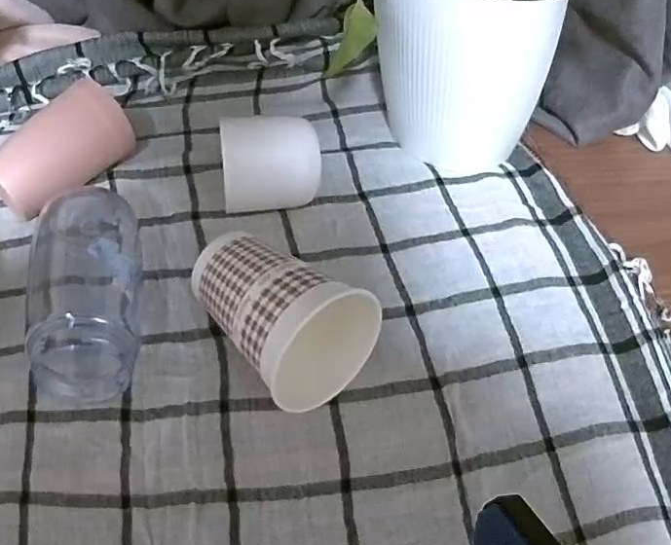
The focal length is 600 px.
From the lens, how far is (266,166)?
38.2cm

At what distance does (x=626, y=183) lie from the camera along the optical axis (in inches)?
18.56

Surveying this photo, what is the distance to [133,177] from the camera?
17.50 inches

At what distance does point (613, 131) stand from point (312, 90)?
27.6cm

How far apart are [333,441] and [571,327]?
17.0 cm

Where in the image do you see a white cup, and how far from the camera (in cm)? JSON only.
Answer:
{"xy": [272, 164], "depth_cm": 38.4}

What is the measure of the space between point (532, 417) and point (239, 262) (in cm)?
18.5

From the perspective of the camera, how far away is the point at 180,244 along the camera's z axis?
401mm

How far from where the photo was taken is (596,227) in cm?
43.3

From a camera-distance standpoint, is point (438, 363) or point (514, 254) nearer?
point (438, 363)

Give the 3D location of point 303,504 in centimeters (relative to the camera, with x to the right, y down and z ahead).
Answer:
(-1.4, 11.6, 28.5)

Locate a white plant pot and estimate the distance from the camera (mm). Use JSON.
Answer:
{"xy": [471, 68], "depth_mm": 380}

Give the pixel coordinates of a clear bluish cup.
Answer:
[84, 296]

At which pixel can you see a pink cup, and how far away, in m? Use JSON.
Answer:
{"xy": [59, 148], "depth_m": 0.398}

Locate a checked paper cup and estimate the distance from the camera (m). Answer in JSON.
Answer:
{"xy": [287, 316], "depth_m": 0.283}

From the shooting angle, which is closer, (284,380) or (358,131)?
(284,380)

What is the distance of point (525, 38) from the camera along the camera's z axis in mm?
361

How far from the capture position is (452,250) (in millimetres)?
402

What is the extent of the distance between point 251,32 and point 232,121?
0.18 metres

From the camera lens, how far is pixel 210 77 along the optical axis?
1.717ft

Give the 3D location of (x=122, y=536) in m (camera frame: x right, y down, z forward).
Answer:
(-0.105, 0.133, 0.268)

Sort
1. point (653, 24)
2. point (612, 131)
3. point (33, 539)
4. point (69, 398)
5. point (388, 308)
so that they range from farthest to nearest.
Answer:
point (612, 131)
point (653, 24)
point (388, 308)
point (69, 398)
point (33, 539)
